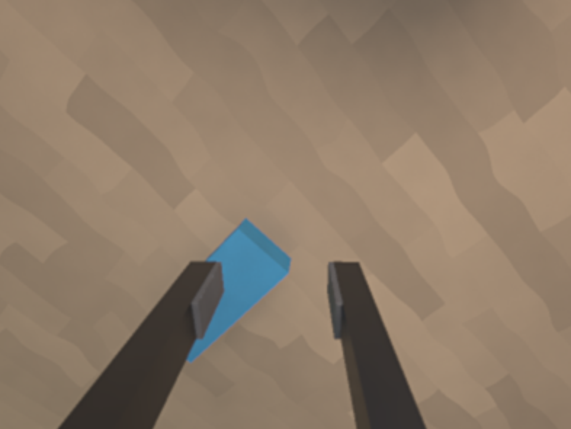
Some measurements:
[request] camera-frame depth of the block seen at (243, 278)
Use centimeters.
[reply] 16.1 centimeters.
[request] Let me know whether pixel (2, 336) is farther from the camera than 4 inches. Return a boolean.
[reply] True
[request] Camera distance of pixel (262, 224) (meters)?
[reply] 0.172 meters.
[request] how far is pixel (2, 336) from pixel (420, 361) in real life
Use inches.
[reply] 11.3 inches.
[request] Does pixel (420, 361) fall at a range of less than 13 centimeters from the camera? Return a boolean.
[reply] False
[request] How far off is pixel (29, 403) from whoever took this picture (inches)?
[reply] 9.1 inches.
